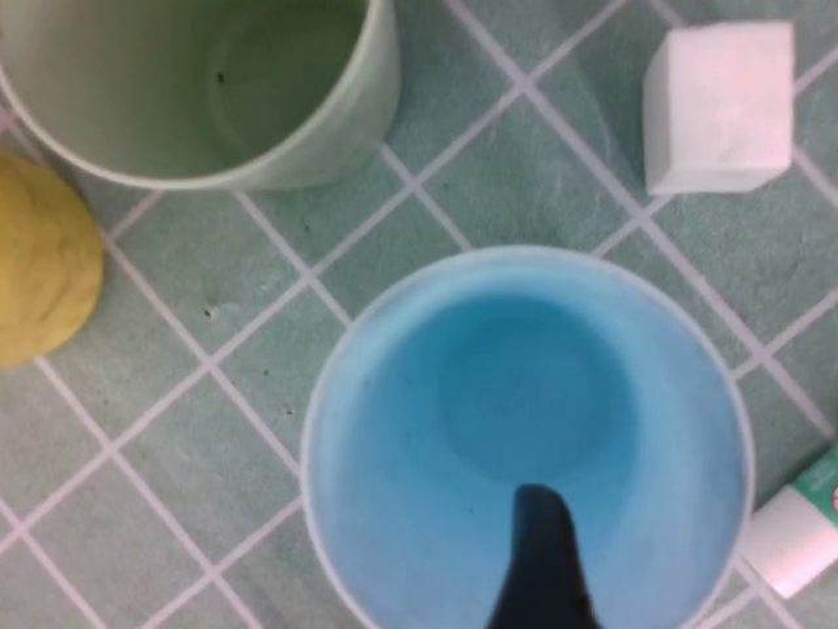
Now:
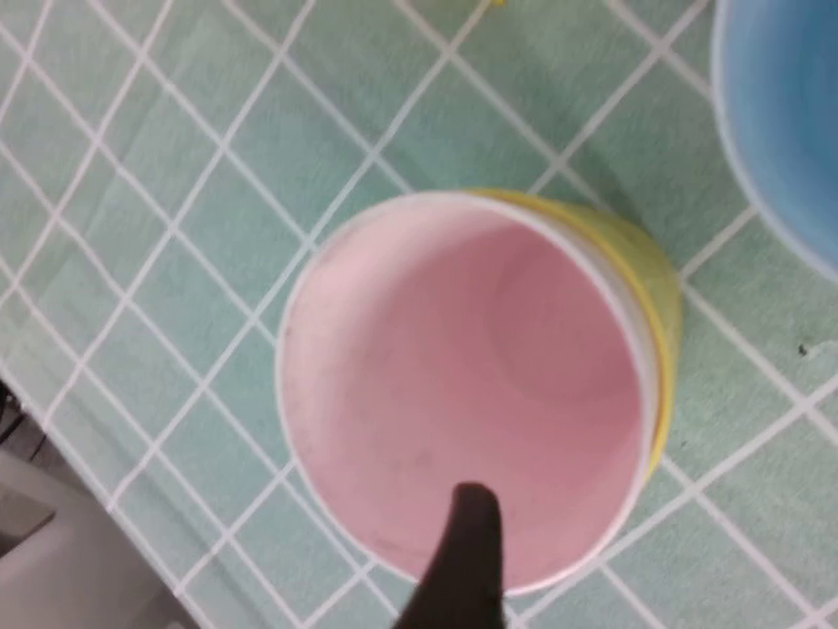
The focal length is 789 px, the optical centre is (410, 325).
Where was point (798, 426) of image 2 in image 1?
[203, 384]
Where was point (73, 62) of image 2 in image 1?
out of view
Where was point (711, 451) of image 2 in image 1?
[129, 409]
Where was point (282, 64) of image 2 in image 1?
out of view
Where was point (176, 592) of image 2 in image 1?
out of view
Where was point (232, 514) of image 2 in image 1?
out of view
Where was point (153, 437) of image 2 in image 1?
out of view
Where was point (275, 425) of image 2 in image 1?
out of view
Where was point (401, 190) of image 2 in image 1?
out of view
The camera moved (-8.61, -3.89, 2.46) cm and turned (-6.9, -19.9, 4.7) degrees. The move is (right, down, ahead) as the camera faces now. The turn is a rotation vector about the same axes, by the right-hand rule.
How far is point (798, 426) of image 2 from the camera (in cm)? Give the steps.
Match in image 1: (203, 384)
Lens distortion: small
Corrected for the turn = (203, 384) rotated by (6.9, 19.9, -4.7) degrees = (483, 293)
Parallax in x = 483 - 798 = -315 px
Pixels from centre = 483 - 410 = 73 px
Depth = (focal length · move right - pixels from centre · move ahead) / parallax = (789 · (-8.61) - 73 · 2.46) / (-315) = (-6793.29 - 179.58) / (-315) = -6972.87 / (-315) = 22.1 cm
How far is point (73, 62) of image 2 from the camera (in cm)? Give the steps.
Match in image 1: out of view, so can't triangulate
Estimated depth ≈ 31.4 cm
